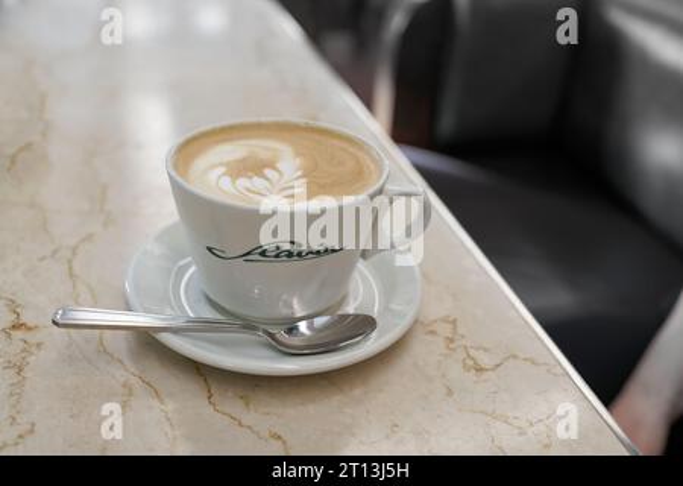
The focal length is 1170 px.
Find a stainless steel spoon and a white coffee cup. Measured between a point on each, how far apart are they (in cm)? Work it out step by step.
Stainless steel spoon: at (280, 337), depth ~ 54.3 cm
White coffee cup: at (242, 239), depth ~ 53.4 cm
Gap across the image ~ 4.9 cm
Depth gap = 54.3 - 53.4 = 0.9 cm
Total distance = sqrt(gap across the image**2 + depth gap**2) = sqrt(4.9**2 + 0.9**2) = 5.0 cm
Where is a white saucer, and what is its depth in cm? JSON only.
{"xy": [248, 353], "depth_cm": 54.0}
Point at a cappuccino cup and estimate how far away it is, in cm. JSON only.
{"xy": [275, 181], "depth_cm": 56.4}
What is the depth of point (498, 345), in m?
0.578
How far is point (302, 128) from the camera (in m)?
0.612
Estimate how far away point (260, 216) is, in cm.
52.1
